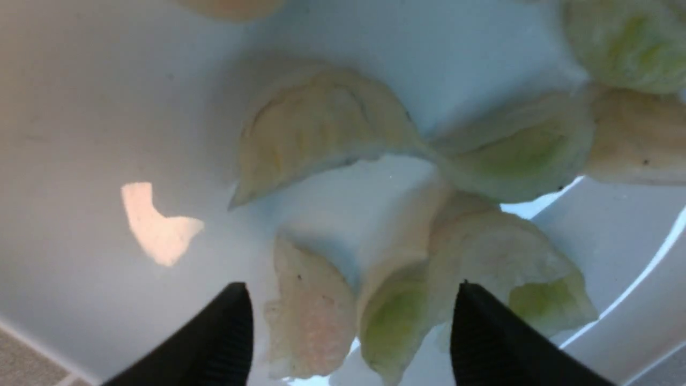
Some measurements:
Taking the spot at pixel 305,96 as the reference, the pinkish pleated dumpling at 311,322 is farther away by 0.031 m.
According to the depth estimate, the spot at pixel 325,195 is 0.127 m from the camera.
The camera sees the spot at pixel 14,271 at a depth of 0.115 m.
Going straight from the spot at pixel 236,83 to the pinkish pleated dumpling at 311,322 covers 0.070 m.
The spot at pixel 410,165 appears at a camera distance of 0.128 m.
